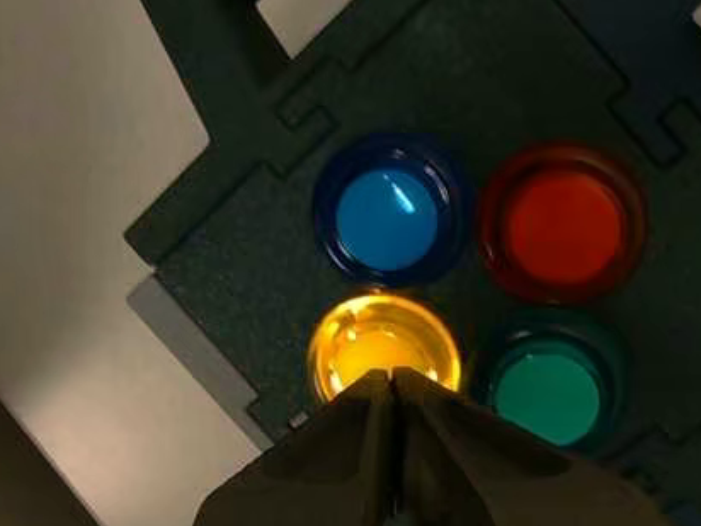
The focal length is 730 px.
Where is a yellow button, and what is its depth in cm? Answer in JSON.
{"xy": [385, 343], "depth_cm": 15.0}
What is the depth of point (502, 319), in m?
0.15
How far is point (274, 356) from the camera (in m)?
0.16
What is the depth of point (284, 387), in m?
0.16
